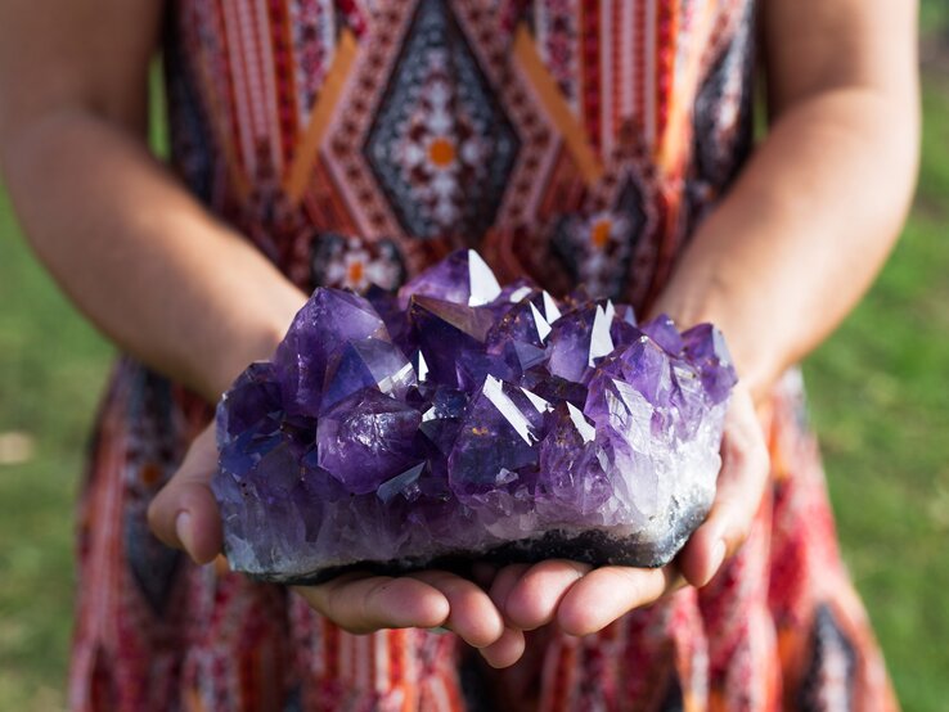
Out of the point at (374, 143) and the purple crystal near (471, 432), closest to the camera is the purple crystal near (471, 432).
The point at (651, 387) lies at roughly 28.4 inches from the camera.
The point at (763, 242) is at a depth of 32.5 inches.
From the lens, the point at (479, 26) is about 32.6 inches away.
